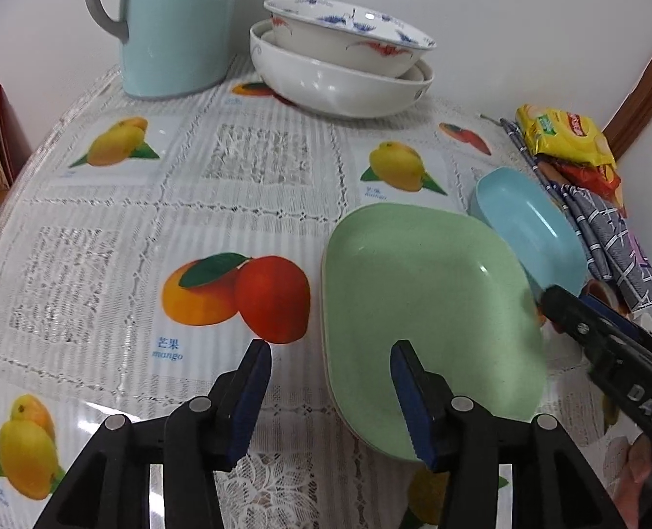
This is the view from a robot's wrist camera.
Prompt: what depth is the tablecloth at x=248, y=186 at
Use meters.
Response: About 0.20 meters.

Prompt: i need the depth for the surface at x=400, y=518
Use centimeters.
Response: 11 centimeters.

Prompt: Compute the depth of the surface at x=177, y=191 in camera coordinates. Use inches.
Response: 7 inches from the camera.

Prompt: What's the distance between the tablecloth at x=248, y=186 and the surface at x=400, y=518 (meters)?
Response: About 0.23 meters.

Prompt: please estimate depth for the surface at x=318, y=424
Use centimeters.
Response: Roughly 14 centimeters from the viewpoint.

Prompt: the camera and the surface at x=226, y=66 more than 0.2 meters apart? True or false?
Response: True

